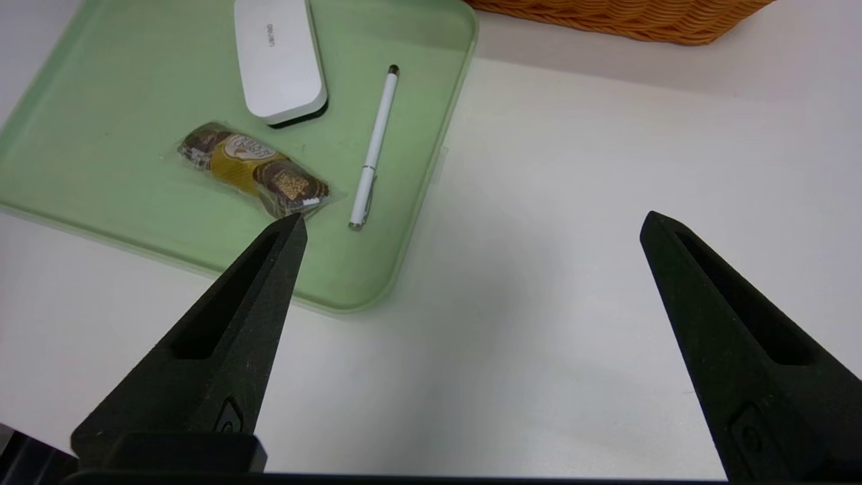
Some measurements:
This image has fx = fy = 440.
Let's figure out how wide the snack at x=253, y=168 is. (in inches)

1.5 in

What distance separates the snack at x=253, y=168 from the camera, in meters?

0.298 m

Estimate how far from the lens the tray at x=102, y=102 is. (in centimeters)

38.5 cm

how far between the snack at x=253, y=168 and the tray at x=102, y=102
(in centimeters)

20.7 cm

